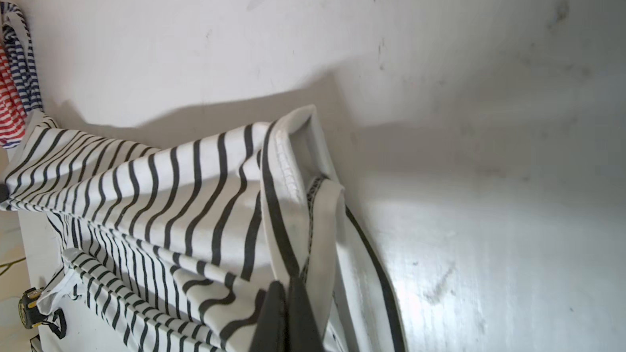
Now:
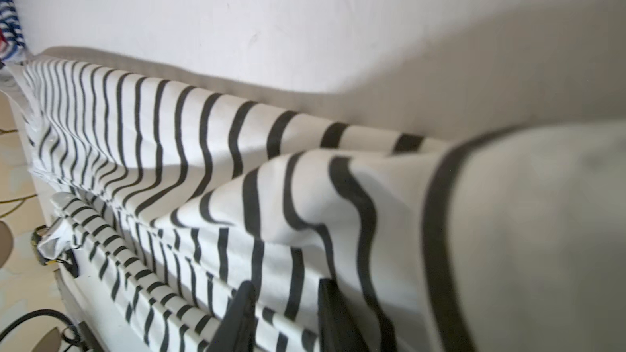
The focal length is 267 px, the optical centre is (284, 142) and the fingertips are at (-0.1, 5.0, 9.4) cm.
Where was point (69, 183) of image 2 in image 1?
[73, 240]
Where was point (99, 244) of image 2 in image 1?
[103, 286]
